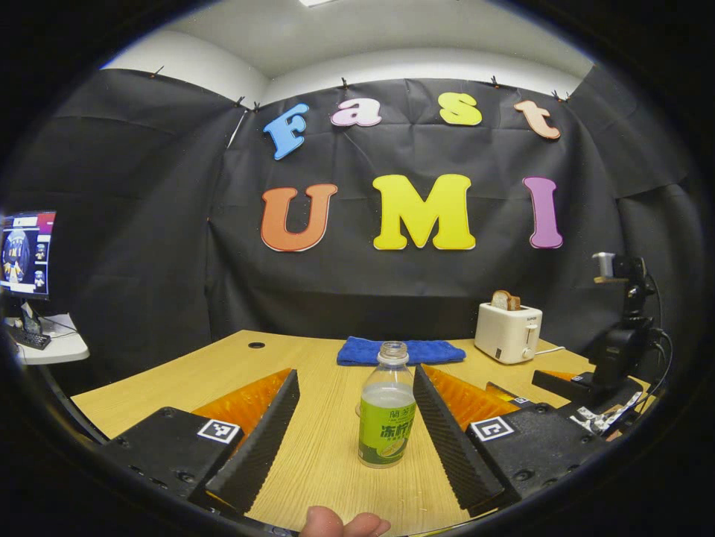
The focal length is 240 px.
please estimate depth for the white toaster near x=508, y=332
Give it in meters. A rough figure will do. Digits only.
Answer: 0.47
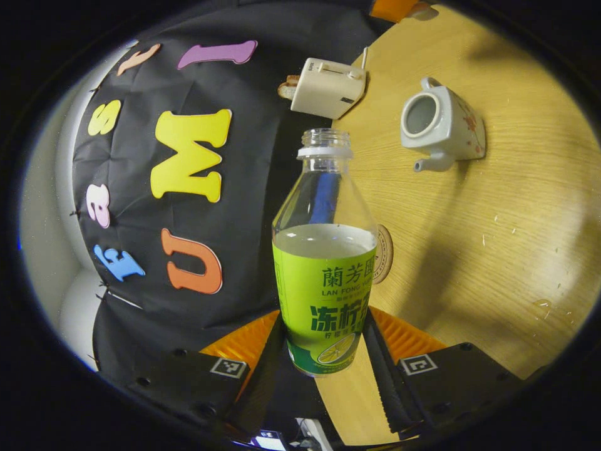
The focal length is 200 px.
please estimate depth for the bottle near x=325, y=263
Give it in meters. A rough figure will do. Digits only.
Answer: 0.09
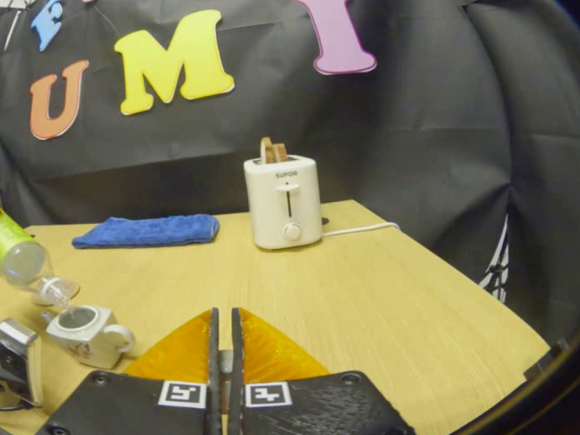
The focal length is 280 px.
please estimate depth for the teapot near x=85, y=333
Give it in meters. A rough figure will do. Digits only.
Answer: 0.15
